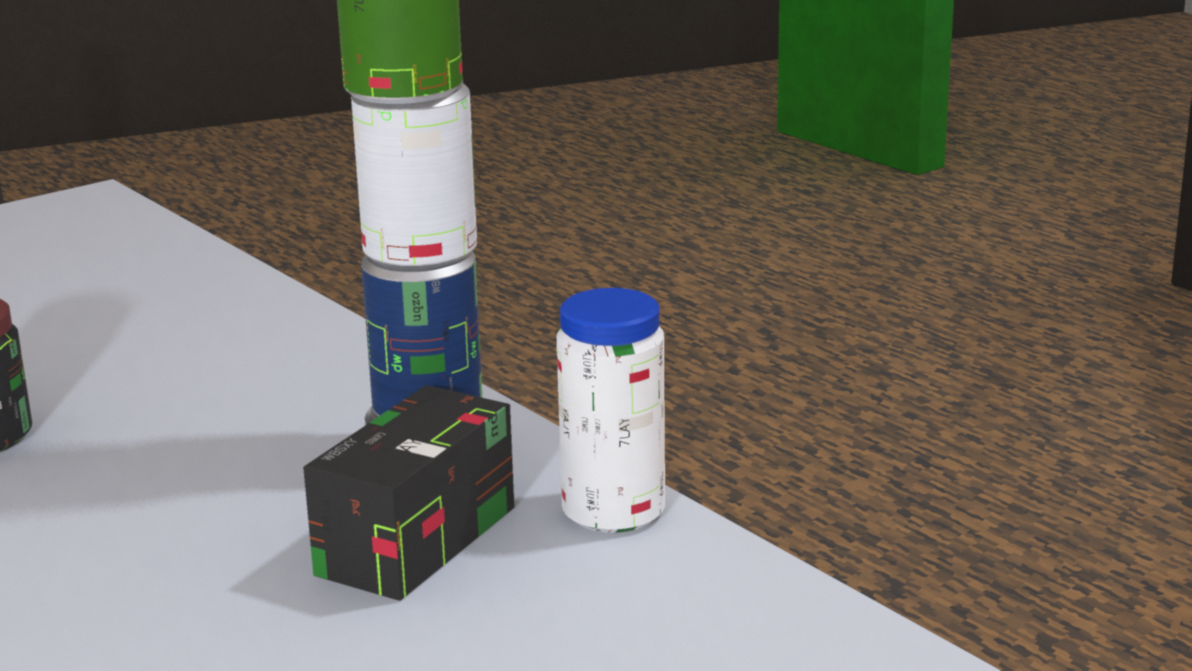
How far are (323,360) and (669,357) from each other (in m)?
1.875

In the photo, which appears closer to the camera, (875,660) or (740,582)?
(875,660)

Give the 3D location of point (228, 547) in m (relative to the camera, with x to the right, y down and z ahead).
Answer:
(-0.227, 0.131, 1.135)

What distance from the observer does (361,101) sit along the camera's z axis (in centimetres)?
113.4

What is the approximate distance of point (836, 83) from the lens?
4272 mm

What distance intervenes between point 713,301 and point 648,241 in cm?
35.7

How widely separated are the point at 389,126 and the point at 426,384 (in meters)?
0.172

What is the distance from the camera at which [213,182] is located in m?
4.207

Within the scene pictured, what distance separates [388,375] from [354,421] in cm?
11.8

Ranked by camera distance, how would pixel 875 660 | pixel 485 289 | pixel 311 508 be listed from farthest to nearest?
pixel 485 289, pixel 311 508, pixel 875 660

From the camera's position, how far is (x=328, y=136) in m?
4.524

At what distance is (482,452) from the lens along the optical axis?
1125mm

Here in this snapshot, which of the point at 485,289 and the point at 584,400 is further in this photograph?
the point at 485,289

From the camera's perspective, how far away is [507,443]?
1150 millimetres

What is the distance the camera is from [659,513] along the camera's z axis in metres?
1.150

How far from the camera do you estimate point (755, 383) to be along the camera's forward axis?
3132 mm

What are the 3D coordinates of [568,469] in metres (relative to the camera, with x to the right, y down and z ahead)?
(-0.017, 0.083, 1.135)

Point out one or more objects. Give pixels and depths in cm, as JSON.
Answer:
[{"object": "can", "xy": [415, 180], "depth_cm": 113.8}]
